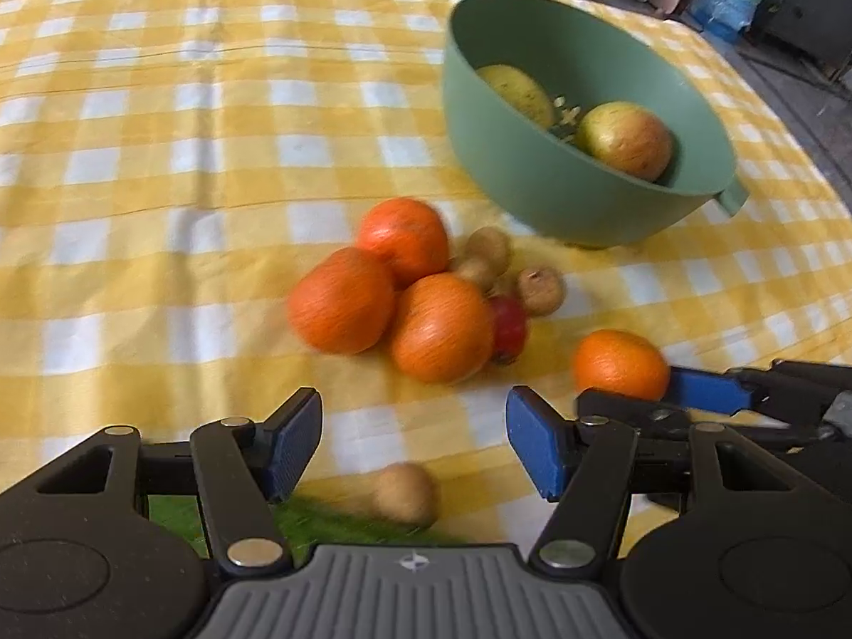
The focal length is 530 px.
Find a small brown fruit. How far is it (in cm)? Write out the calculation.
Pixel: (408, 493)
Opposite edges: (372, 492), (438, 496)
Size in pixels = sqrt((438 - 372)^2 + (496 - 492)^2) = 66 px
Actual size: about 2.4 cm
Distance from the camera = focal length * actual size / size in pixels = 530 * 2.4 / 66 = 19.3 cm
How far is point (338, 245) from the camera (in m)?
0.26
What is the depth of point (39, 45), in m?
0.30
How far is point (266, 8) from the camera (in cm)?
38.2
